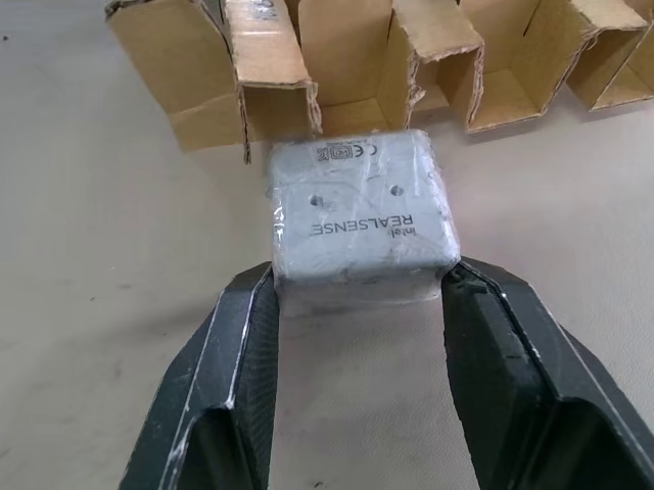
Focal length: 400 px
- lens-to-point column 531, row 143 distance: 13.7 cm
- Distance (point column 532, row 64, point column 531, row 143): 2.5 cm
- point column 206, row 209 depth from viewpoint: 12.5 cm
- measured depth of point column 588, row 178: 13.0 cm
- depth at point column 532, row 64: 13.2 cm
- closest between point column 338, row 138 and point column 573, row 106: Point column 338, row 138
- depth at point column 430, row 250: 8.5 cm
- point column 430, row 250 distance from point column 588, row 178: 8.0 cm
